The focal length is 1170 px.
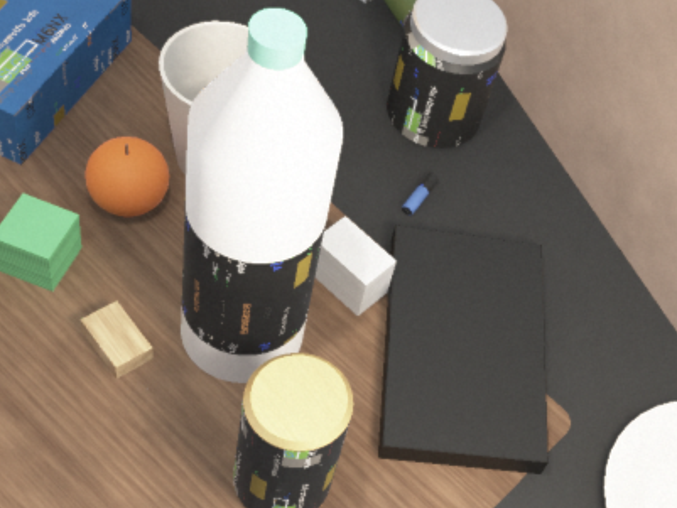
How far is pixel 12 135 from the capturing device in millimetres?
908

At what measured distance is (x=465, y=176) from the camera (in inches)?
38.79

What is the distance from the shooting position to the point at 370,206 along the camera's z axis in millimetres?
955

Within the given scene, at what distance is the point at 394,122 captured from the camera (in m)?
0.996

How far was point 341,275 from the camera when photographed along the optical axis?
2.877 feet

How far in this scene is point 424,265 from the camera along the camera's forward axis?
35.48 inches

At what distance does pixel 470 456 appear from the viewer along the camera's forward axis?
81.8cm

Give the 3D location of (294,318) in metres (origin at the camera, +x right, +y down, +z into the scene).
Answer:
(-0.029, 0.043, 0.804)

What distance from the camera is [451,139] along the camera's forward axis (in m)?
0.983

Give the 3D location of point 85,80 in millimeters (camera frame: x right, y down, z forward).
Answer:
(-200, -139, 971)

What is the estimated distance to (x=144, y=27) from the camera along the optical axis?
103.2 cm
